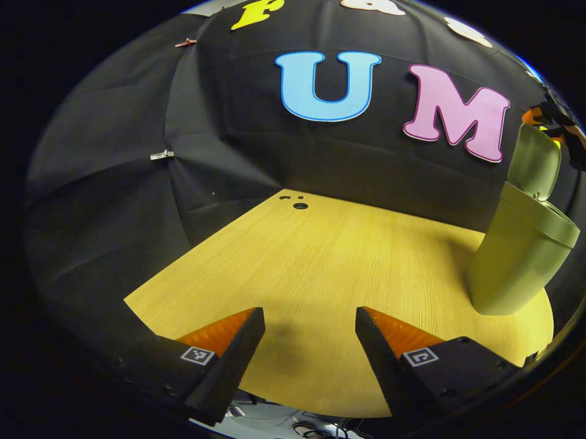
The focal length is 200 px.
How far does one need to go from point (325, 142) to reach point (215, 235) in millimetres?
475

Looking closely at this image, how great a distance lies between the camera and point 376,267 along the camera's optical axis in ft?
1.365

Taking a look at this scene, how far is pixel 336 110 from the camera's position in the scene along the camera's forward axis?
502 millimetres

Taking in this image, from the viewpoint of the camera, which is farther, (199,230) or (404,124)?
(199,230)

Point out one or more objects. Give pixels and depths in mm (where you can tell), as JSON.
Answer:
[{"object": "wooden desktop", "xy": [332, 275], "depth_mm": 396}, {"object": "olive-green garbage bin", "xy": [519, 256]}]

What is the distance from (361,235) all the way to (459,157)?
443 millimetres

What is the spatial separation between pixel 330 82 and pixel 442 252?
68.2cm

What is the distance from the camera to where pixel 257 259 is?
1.438 feet

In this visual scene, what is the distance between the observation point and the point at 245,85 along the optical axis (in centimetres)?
52.3

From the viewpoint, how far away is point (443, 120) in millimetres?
377

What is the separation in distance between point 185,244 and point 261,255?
48.9cm

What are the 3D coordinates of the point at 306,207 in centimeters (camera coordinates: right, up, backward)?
(4.8, 5.0, -71.0)

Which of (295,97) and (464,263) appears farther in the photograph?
(295,97)

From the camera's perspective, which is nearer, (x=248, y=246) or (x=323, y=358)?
(x=323, y=358)

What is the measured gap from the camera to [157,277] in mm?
346

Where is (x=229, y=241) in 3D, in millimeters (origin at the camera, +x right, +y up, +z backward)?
(-169, -64, -498)

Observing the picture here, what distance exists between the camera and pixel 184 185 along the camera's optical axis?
67.2 cm

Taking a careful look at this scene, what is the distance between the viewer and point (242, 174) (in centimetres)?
77.2
